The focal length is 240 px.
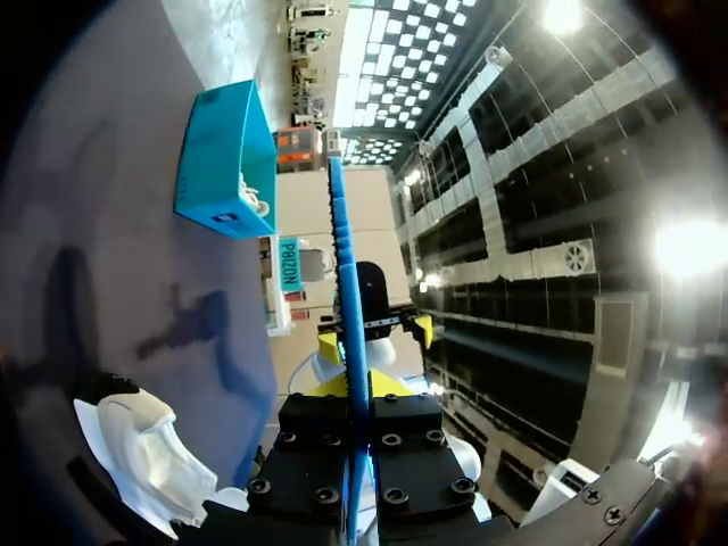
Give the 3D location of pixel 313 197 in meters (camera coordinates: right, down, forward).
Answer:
(-0.549, -0.918, 2.572)

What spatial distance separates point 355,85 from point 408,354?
706.1 cm

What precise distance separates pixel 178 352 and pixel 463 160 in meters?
7.066

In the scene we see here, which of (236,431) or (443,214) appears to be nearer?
(236,431)

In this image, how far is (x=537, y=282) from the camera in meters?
4.065

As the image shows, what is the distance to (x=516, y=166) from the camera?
403.7 cm

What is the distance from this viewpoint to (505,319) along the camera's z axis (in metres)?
4.905

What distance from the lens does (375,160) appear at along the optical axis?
8.088 metres

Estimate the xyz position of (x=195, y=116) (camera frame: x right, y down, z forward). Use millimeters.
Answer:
(-350, -340, 325)

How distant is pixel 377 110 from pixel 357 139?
48.77 inches

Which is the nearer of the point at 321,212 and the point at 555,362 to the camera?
the point at 321,212

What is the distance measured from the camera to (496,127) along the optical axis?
425.7cm

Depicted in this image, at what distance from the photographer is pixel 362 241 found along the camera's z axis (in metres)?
2.570

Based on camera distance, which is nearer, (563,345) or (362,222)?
(362,222)

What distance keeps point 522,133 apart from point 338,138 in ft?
13.028

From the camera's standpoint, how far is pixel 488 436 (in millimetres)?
4960

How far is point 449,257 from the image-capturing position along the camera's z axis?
6.698 meters
